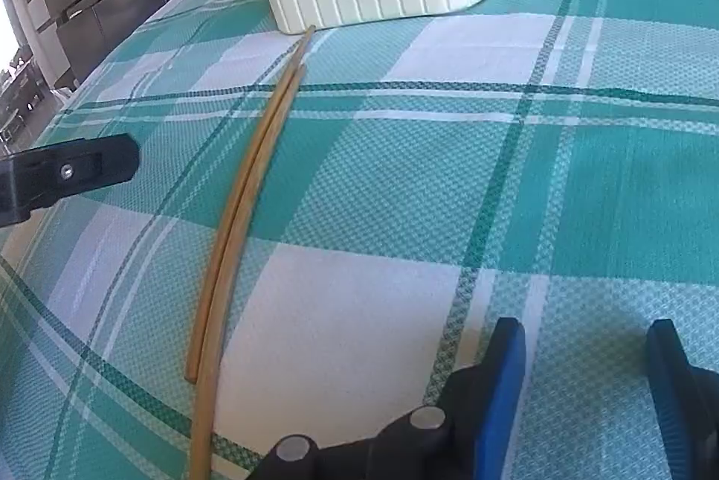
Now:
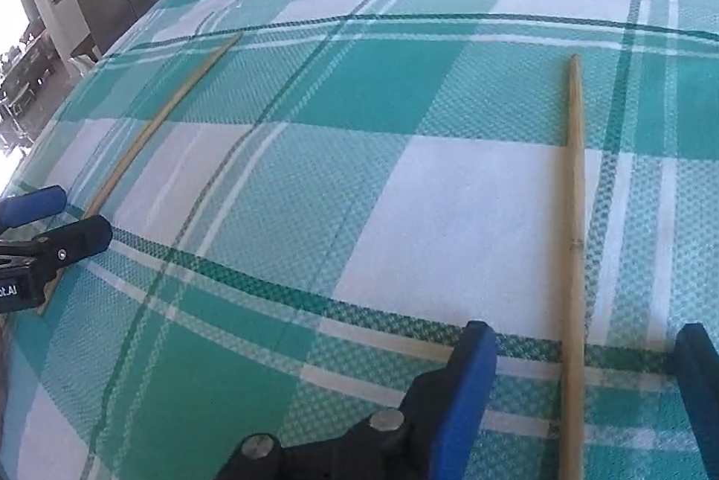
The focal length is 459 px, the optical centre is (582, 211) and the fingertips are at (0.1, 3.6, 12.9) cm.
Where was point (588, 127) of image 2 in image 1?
[450, 234]
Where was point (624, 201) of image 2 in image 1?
[475, 336]
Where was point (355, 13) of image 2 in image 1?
[258, 83]
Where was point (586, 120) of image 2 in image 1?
[450, 224]
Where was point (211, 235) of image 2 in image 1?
[113, 339]
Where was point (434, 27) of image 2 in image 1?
[324, 101]
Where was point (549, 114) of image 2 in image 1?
[411, 217]
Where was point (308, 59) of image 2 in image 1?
[208, 139]
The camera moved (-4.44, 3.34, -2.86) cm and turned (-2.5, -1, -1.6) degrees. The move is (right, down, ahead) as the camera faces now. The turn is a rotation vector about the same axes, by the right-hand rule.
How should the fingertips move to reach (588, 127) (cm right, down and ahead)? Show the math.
Same point in image 1: (450, 234)
Lens distortion: small
Without the rotation = (450, 234) rotated by (2.5, 1, 1.6) degrees = (458, 210)
Shift in x = 458 - 588 = -130 px
Pixels from centre = 458 - 582 = -124 px
Depth = (focal length * move right - pixels from centre * move ahead) / shift = (459 * (-4.44) - (-124) * (-2.86)) / (-130) = (-2037.96 - 354.64) / (-130) = -2392.6 / (-130) = 18.4 cm
Right of the camera = (x - centre x) * depth / focal length = (588 - 582) * 18.4 / 459 = 0.2 cm
Down from the camera = (y - centre y) * depth / focal length = (127 - 211) * 18.4 / 459 = -3.4 cm
From the fingertips = (right, down, depth) - fingertips = (0.2, -3.4, 18.4) - (0.1, 3.6, 12.9) = (0.1, -7.0, 5.5) cm
Would the fingertips close on that exact spot? no
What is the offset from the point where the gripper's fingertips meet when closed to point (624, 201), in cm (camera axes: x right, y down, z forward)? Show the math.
Same point in image 1: (475, 336)
Lens distortion: small
Without the rotation = (475, 336) rotated by (2.5, 1, 1.6) degrees = (481, 311)
Shift in x = 481 - 624 = -143 px
Pixels from centre = 481 - 582 = -101 px
Depth = (focal length * move right - pixels from centre * move ahead) / shift = (459 * (-4.44) - (-101) * (-2.86)) / (-143) = (-2037.96 - 288.86) / (-143) = -2326.82 / (-143) = 16.3 cm
Right of the camera = (x - centre x) * depth / focal length = (624 - 582) * 16.3 / 459 = 1.5 cm
Down from the camera = (y - centre y) * depth / focal length = (201 - 211) * 16.3 / 459 = -0.4 cm
From the fingertips = (right, down, depth) - fingertips = (1.5, -0.4, 16.3) - (0.1, 3.6, 12.9) = (1.4, -4.0, 3.4) cm
Would the fingertips close on that exact spot? no
